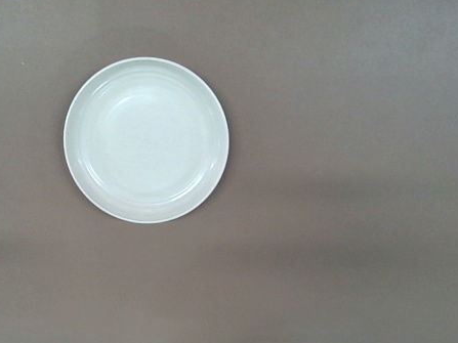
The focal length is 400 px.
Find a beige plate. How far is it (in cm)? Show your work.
Location: (147, 139)
Opposite edges: (63, 140), (229, 140)
Size in the image = 229 - 63 = 166 px
Real size ≈ 19.9 cm
Depth = focal length * real size / size in the image = 400 * 19.9 / 166 = 48.0 cm
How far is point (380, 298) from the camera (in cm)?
57.3
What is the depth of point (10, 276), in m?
0.56
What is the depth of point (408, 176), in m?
0.52
